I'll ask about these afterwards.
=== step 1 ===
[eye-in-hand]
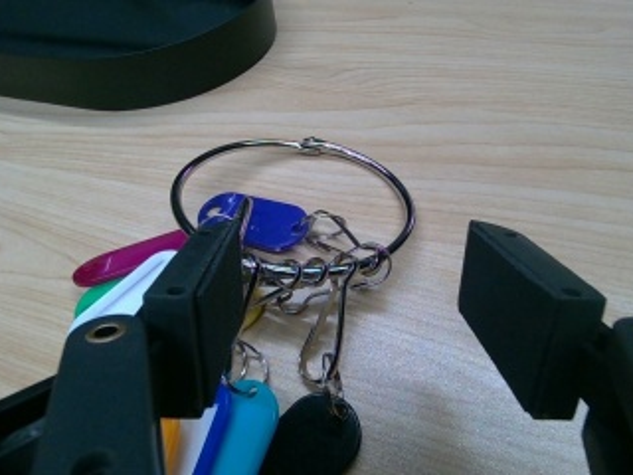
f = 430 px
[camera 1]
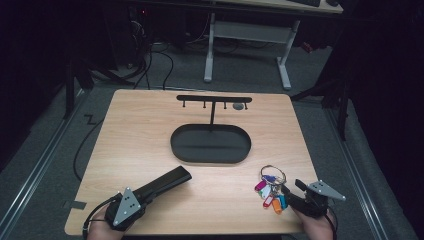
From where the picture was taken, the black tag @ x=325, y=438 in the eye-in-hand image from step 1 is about 11.1 centimetres away.
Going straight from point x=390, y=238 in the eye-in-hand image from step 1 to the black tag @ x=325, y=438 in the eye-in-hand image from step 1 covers 7.4 centimetres.
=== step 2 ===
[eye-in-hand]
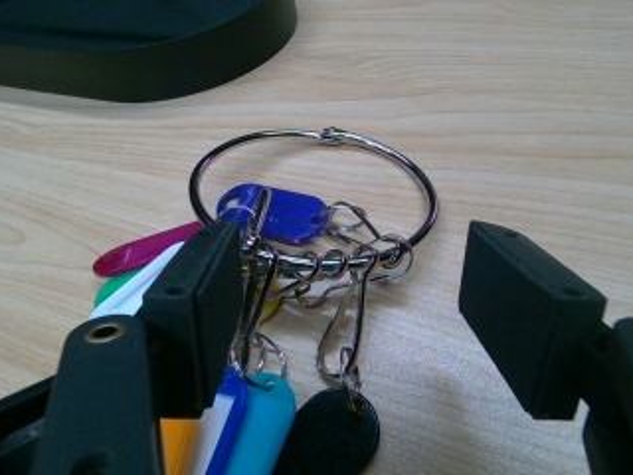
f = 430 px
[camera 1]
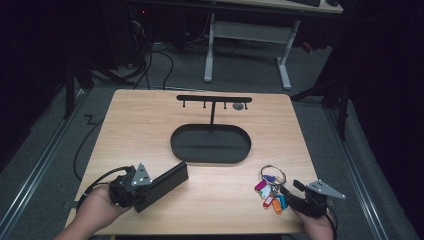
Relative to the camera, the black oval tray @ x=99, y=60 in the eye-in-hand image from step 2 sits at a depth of 21.4 centimetres.
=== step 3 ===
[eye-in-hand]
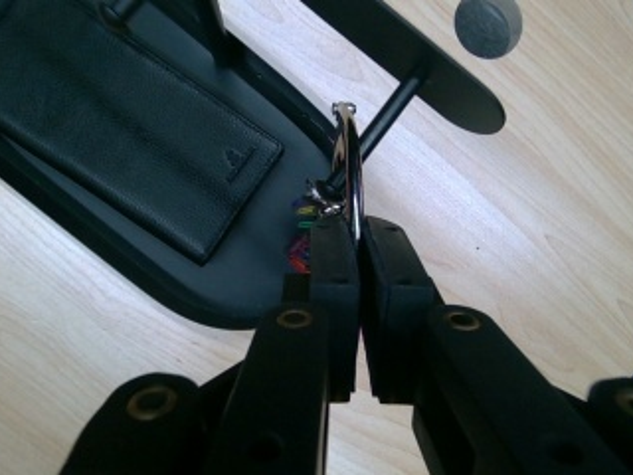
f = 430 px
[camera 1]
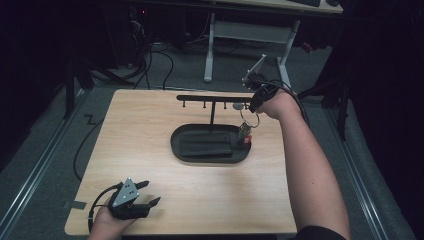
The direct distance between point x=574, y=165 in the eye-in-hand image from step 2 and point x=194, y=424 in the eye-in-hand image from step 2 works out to 16.1 centimetres.
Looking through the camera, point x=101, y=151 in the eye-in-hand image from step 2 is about 20.8 centimetres away.
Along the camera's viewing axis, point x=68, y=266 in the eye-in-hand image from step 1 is 16.3 centimetres out.
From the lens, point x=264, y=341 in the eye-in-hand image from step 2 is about 13.1 centimetres away.
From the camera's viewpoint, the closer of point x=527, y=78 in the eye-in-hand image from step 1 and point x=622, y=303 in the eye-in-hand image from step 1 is point x=622, y=303 in the eye-in-hand image from step 1.
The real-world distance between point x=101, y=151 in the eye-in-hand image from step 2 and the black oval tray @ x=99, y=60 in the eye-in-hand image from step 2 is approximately 4.8 centimetres.
